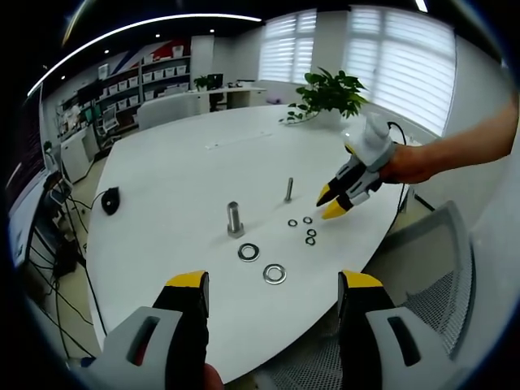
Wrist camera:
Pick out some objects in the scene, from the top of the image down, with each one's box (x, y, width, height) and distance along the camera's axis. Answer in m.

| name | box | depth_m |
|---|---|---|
| white storage box | [176, 65, 11, 10] | 2.971 |
| green potted plant | [280, 67, 87, 57] | 0.745 |
| white storage box | [165, 67, 11, 11] | 2.821 |
| black computer monitor | [207, 74, 16, 16] | 2.620 |
| green potted plant | [193, 76, 16, 15] | 2.362 |
| large metal bolt | [227, 202, 18, 37] | 0.295 |

